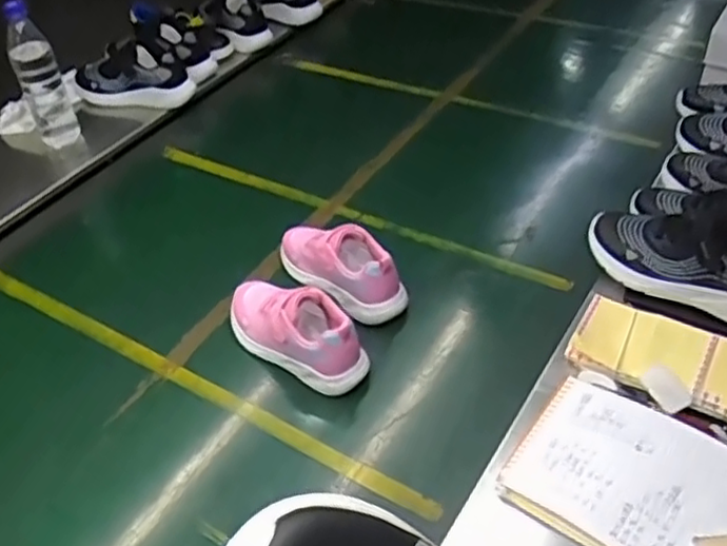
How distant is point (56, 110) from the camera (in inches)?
42.76

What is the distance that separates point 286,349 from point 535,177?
0.478m

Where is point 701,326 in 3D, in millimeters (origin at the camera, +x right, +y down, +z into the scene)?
(352, 56, 769)

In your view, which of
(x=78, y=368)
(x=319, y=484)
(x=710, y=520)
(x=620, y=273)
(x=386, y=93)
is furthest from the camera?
(x=386, y=93)

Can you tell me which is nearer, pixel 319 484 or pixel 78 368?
pixel 319 484

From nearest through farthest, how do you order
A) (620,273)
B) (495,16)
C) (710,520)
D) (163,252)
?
(710,520), (620,273), (163,252), (495,16)

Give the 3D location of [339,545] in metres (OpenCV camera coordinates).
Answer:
(-0.008, 0.091, 0.239)

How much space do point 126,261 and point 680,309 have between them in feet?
2.509

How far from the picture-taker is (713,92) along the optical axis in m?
1.038

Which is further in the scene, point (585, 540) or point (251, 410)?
point (251, 410)

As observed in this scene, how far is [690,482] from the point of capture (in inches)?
24.89

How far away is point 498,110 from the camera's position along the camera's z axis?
1160mm

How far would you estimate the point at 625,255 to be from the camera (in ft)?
2.678

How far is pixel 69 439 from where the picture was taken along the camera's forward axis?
0.989 meters

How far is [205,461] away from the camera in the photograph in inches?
28.48

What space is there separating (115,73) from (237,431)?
2.409ft

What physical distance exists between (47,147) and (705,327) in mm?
1002

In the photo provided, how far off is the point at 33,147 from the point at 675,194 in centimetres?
97.7

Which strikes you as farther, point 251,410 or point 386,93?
point 386,93

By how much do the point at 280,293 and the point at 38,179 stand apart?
620 mm

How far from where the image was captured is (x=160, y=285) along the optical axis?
1064 mm

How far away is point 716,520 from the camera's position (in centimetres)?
61.1

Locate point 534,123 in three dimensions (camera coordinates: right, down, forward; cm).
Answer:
(26.4, -23.1, 112.7)
